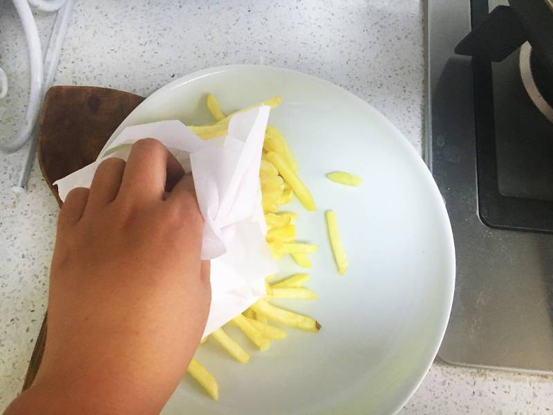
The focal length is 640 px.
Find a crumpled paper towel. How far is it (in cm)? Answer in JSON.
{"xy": [216, 203], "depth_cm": 38.4}
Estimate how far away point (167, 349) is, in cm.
33.9
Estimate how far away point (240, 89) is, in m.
0.475
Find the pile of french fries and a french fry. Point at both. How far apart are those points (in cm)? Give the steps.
Pile of french fries: at (277, 241), depth ≈ 43.2 cm
French fry: at (225, 121), depth ≈ 44.1 cm
Offset in the image plane ≈ 8.9 cm
Depth offset = 44.1 - 43.2 = 0.9 cm
Straight-line distance = √(offset in the image plane² + depth offset²) = √(8.9² + 0.9²) = 8.9 cm
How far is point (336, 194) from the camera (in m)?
0.475
